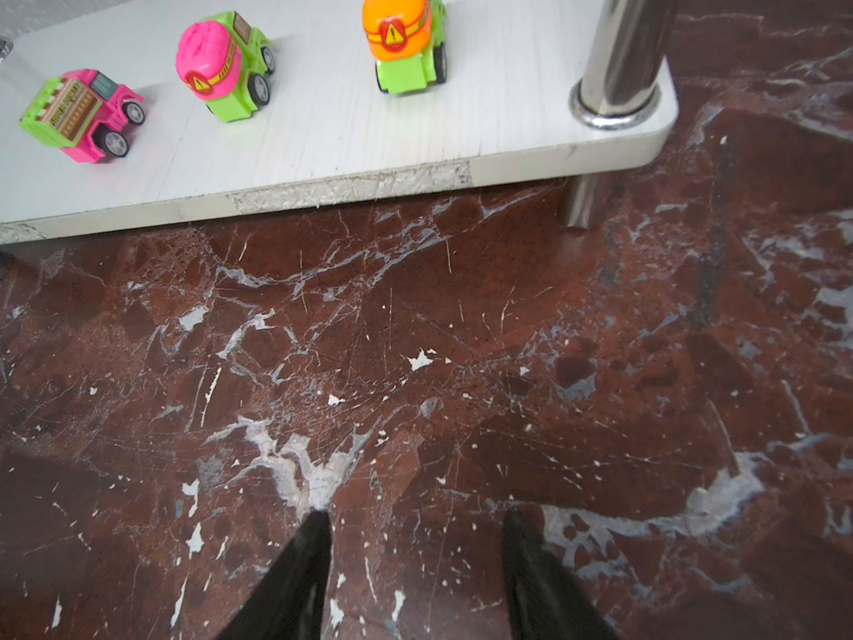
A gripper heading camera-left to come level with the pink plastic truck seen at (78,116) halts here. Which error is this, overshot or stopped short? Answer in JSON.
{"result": "stopped short"}
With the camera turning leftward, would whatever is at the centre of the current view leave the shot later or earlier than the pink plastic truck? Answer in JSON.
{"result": "earlier"}
